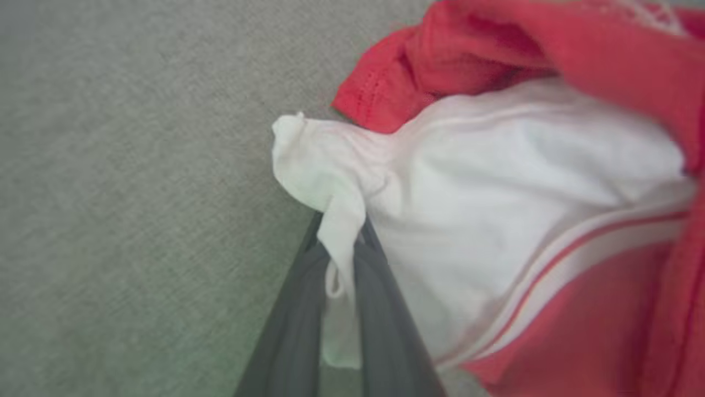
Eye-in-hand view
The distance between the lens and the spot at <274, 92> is 12.3 cm.
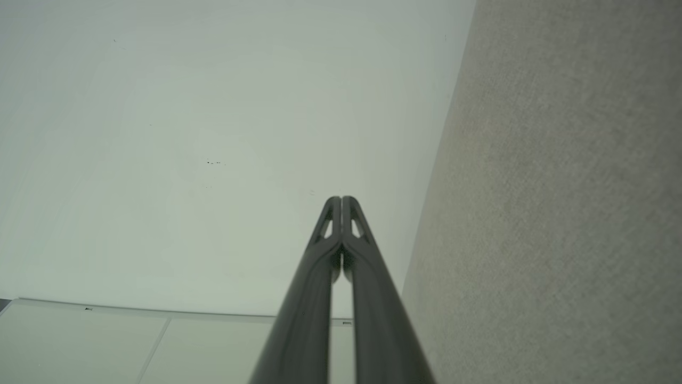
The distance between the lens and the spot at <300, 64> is 52.6 cm.
